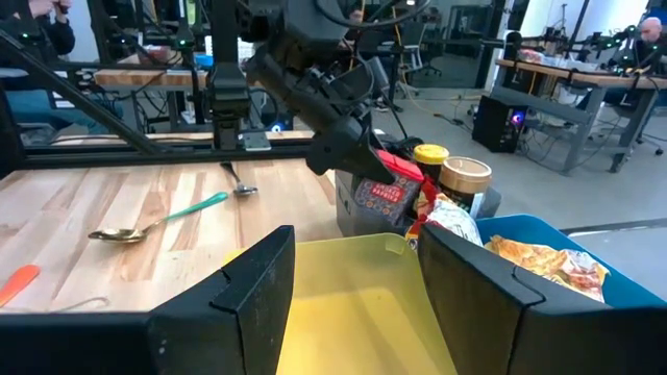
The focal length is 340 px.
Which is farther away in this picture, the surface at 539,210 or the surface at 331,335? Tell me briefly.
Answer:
I'd go with the surface at 539,210.
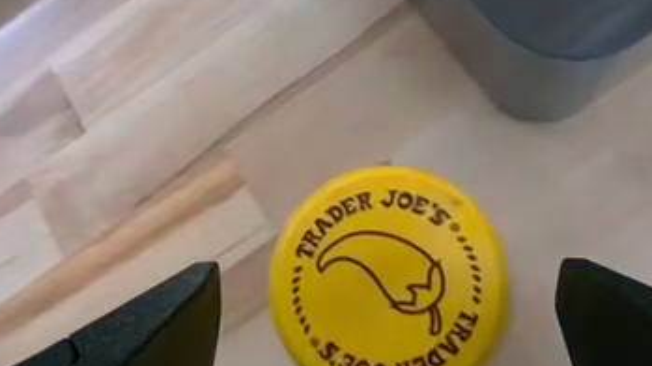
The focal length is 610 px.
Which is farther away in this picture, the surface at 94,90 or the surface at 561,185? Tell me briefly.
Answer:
I'd go with the surface at 94,90.
